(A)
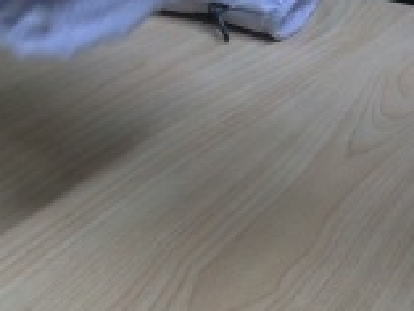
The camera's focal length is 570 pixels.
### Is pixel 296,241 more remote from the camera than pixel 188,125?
No

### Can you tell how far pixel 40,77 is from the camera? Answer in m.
0.306

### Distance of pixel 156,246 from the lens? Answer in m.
0.200

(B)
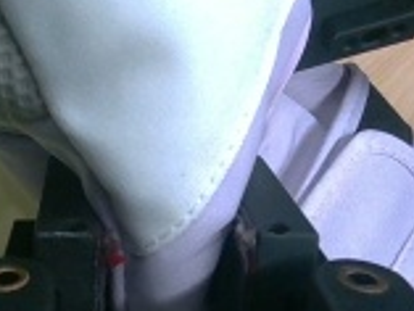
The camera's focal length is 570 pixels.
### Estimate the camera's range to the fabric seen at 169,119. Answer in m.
0.075

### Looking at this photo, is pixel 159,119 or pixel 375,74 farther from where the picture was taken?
pixel 375,74

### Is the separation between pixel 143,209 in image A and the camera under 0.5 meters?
Yes

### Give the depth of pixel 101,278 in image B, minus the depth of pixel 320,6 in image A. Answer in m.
-0.371

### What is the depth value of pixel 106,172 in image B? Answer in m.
0.076

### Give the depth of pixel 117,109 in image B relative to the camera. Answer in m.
0.073

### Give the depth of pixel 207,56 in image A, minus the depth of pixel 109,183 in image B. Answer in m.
0.278

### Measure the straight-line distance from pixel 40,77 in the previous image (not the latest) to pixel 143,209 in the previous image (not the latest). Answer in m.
0.127

